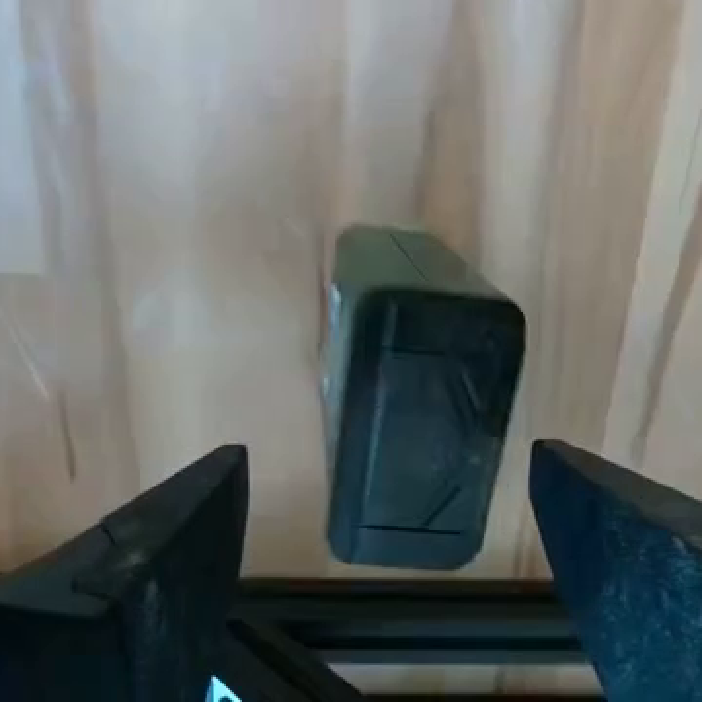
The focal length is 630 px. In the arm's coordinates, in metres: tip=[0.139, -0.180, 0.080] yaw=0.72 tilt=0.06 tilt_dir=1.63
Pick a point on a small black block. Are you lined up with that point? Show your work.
Small black block: pixel (422, 398)
Where the gripper would land: (379, 457)
Gap right in the image ≈ 0.007 m
Gap up in the image ≈ 0.011 m
Image right, in the arm's axes = (cos(yaw), sin(yaw)) = (cos(0.72), sin(0.72)) = (0.752, 0.659)
Image up, in the arm's axes = (-sin(yaw), cos(yaw)) = (-0.659, 0.752)
Move = gap right × image right + gap up × image up = 0.007 × (0.752, 0.659) + 0.011 × (-0.659, 0.752) = (-0.002, 0.013) m
Target = tip + move = (0.139, -0.180) + (-0.002, 0.013) = (0.137, -0.167) m
Distance to move = √((-0.002)² + 0.013²) = 0.013 m
Lined up (within 0.02 m)? 0.013 < 0.02, so yes
